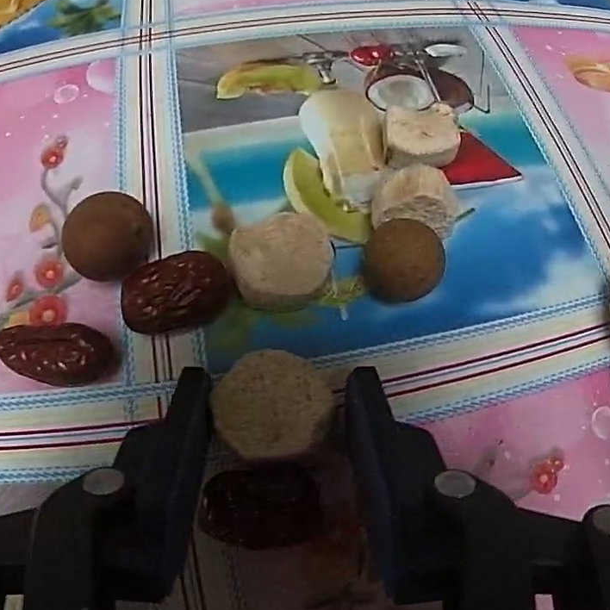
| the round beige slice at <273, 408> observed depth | 11 cm |
